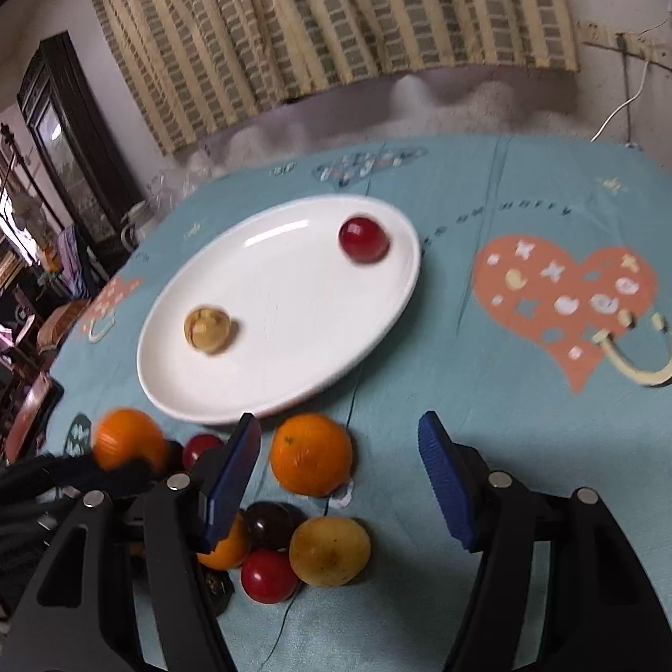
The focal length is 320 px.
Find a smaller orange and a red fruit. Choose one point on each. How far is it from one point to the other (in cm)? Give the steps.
Smaller orange: at (311, 453), depth ≈ 14.4 cm
Red fruit: at (363, 240), depth ≈ 24.1 cm
Difference across the image ≈ 13.5 cm
Depth difference = 24.1 - 14.4 = 9.7 cm
Total distance = √(difference across the image² + depth difference²) = √(13.5² + 9.7²) = 16.6 cm
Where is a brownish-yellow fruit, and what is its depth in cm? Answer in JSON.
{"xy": [209, 329], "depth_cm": 23.2}
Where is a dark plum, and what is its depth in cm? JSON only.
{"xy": [271, 522], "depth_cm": 13.3}
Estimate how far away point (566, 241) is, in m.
0.202
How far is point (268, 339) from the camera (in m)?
0.242
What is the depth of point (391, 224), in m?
0.252
